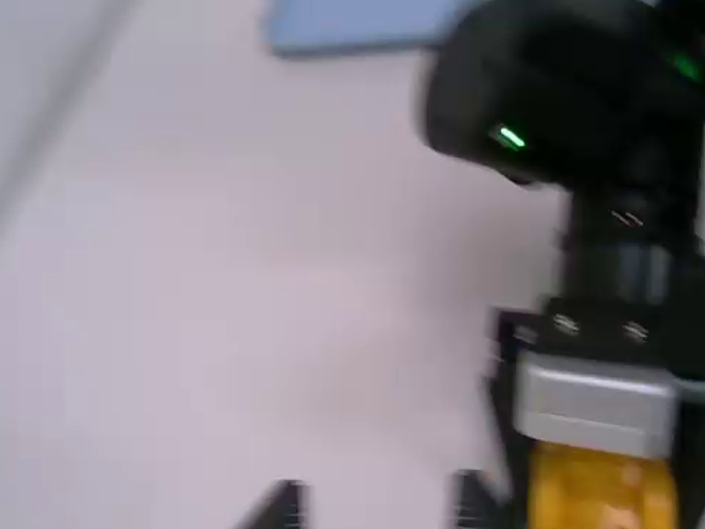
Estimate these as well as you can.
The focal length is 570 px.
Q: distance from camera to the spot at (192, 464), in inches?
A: approximately 11.8 inches
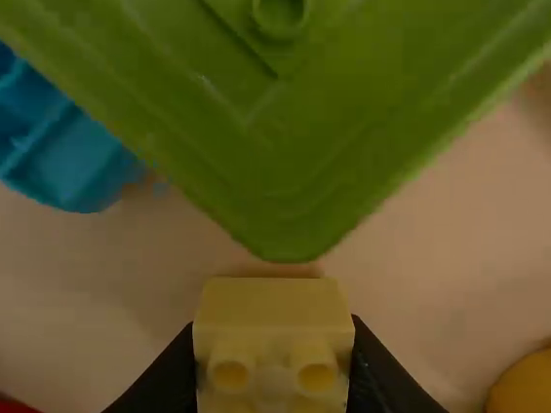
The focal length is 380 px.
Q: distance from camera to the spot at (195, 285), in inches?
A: approximately 4.1 inches
